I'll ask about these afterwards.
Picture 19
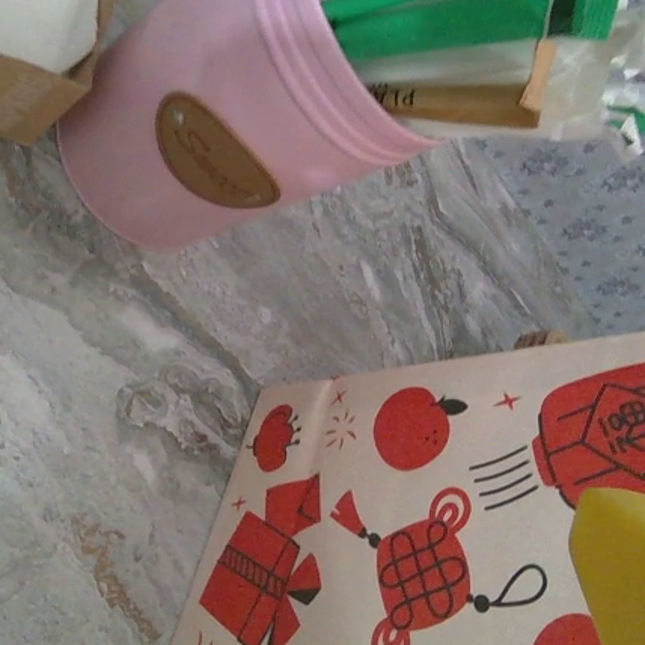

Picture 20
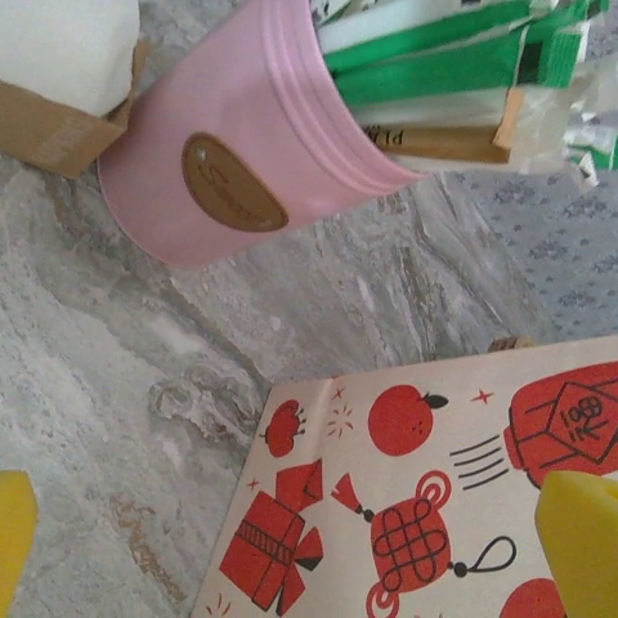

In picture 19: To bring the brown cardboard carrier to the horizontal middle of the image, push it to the right.
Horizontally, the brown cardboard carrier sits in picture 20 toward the left.
